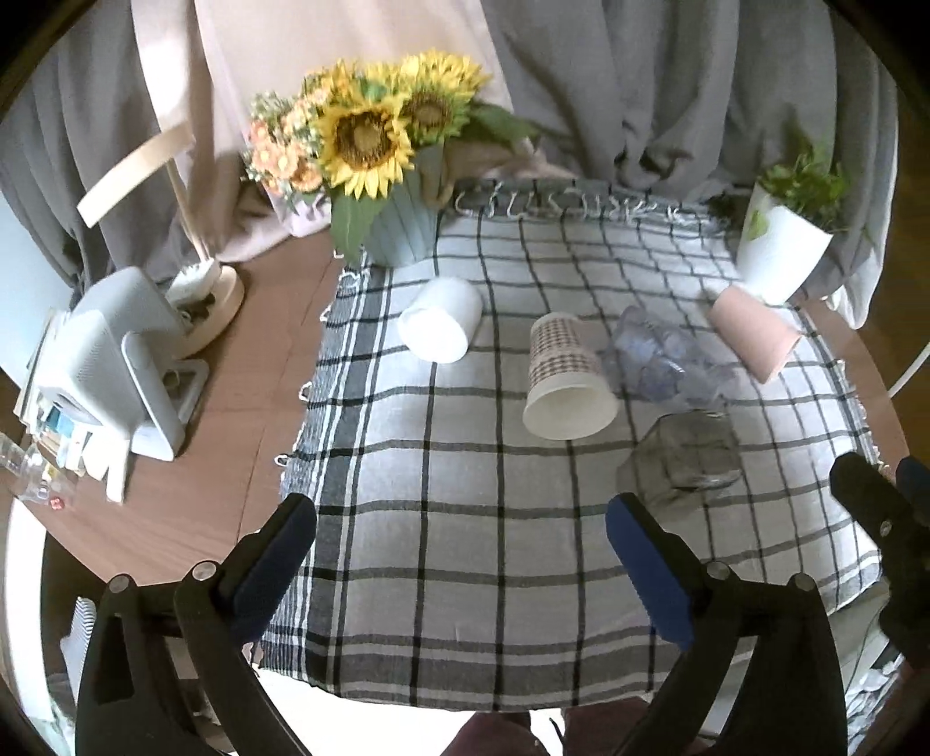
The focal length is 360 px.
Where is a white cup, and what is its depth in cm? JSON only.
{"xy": [437, 326], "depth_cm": 31.6}
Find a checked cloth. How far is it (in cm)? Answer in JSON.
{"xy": [460, 576], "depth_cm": 24.3}
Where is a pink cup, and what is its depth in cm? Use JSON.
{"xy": [750, 329], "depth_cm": 29.2}
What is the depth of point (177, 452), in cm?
32.1
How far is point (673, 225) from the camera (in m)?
0.47
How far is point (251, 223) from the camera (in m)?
0.53
